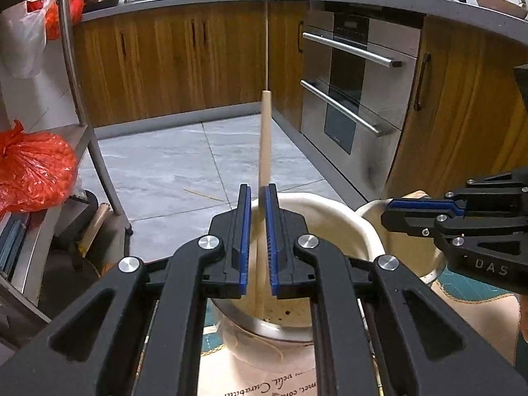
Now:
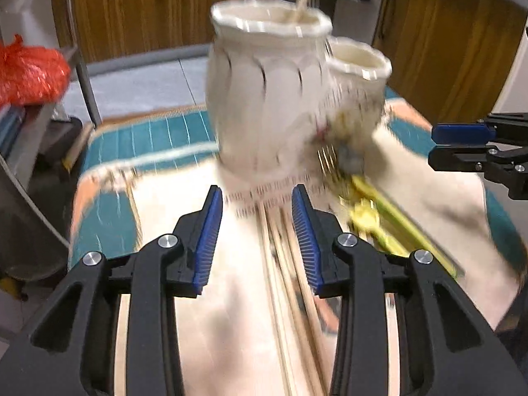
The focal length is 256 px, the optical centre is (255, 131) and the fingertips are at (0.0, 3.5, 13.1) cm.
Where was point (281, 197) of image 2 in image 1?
[301, 388]
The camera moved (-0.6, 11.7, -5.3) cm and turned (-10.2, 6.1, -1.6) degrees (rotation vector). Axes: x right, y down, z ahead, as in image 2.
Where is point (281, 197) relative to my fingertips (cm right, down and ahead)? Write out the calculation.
Match in image 1: (301, 388)
Lens distortion: too large to triangulate
Estimated depth: about 20.5 cm
Right of the camera: about 2.2 cm
Down from the camera: about 5.4 cm
From the fingertips = (right, down, depth) - fingertips = (2.2, 5.4, 20.5) - (0.0, 3.5, 13.1) = (2.2, 1.9, 7.4) cm
Between the fingers? no
